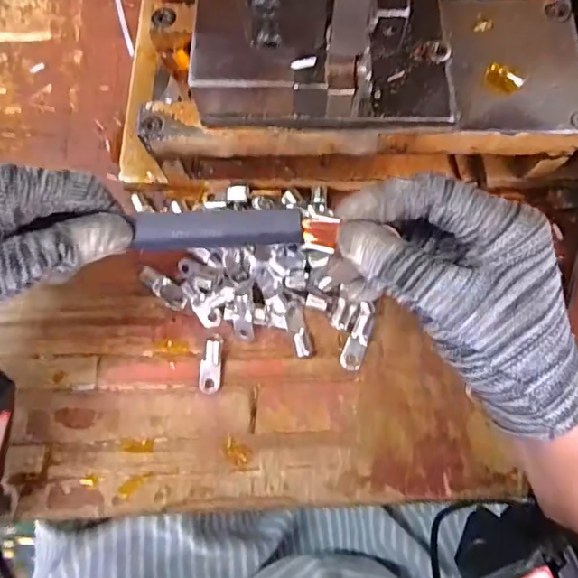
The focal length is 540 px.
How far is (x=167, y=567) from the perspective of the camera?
1.409ft

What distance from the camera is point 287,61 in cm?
23.4

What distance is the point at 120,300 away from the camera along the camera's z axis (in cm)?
34.9

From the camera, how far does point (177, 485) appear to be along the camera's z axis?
0.33m

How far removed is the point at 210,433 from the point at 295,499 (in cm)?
5.8

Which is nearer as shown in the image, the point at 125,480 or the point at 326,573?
the point at 125,480

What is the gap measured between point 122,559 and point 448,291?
319mm

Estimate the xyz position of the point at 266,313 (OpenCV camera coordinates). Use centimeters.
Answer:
(-1.3, 1.2, 33.3)

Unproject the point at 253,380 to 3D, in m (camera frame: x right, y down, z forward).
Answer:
(-0.021, 0.050, 0.337)

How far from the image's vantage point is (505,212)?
0.733 feet

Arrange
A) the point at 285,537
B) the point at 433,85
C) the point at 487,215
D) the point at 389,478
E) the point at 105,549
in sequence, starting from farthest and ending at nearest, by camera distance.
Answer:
the point at 285,537 > the point at 105,549 > the point at 389,478 > the point at 433,85 > the point at 487,215

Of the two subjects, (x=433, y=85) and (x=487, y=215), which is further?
(x=433, y=85)

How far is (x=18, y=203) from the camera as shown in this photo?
231 mm

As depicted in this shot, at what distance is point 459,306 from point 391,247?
3.5 cm

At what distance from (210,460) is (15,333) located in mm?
143

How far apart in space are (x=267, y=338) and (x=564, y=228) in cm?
19.8

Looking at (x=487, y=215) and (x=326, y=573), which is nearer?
(x=487, y=215)

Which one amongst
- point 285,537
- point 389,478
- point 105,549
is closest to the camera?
point 389,478

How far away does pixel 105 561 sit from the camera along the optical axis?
41.7cm

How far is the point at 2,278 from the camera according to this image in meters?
0.23

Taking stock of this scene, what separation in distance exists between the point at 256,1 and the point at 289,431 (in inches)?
9.50

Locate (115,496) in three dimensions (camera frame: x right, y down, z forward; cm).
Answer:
(-9.5, 10.8, 32.6)

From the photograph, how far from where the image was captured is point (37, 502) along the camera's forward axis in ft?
1.08
